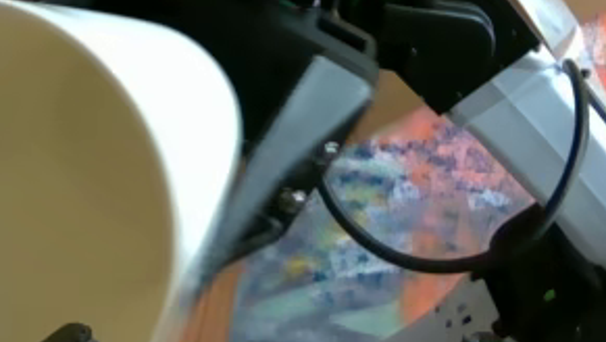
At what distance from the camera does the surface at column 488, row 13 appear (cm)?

29.5

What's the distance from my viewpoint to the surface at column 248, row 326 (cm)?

123.9

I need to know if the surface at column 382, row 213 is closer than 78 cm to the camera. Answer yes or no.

no

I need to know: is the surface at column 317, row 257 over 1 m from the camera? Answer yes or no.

yes

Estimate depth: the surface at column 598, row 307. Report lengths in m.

0.408

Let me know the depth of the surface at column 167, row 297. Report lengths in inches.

4.9

